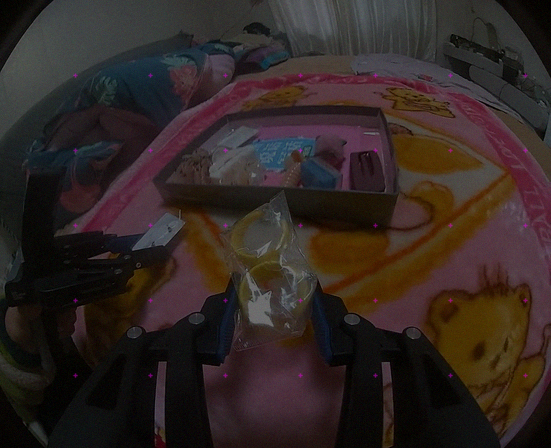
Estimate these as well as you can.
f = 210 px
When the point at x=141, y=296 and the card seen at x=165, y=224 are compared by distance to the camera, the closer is the point at x=141, y=296.
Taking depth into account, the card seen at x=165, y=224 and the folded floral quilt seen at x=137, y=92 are 47.0 cm apart.
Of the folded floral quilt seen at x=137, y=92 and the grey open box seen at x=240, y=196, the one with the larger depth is the folded floral quilt.
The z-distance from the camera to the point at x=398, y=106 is 35.1 cm.
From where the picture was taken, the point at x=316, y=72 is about 73.1 cm away.
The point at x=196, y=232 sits 22.3 cm from the camera.
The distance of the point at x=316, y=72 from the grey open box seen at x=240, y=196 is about 85.3 cm.
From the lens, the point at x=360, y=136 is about 28.6 cm away.
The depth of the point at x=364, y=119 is 29.7 cm.
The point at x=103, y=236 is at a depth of 17.9 cm.
